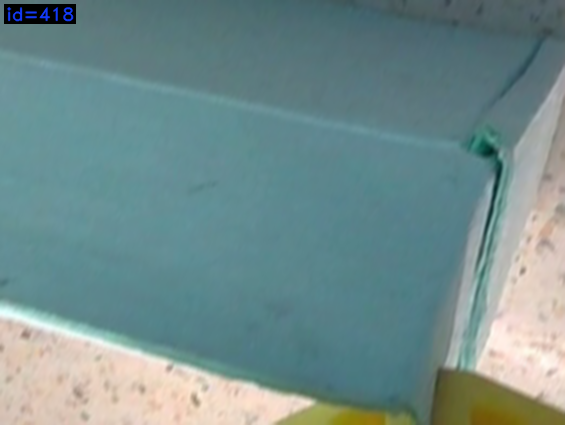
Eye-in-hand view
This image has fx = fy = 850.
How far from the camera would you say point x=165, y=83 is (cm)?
12.2 cm.
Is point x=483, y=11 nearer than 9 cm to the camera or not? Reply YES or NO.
NO.
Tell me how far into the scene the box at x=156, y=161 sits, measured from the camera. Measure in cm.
10.8 cm.
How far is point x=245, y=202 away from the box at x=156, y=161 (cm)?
1.4 cm.
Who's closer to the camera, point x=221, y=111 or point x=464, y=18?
Point x=221, y=111.
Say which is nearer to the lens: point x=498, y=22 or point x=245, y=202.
Point x=245, y=202.
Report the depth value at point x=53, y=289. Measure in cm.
9.3 cm.
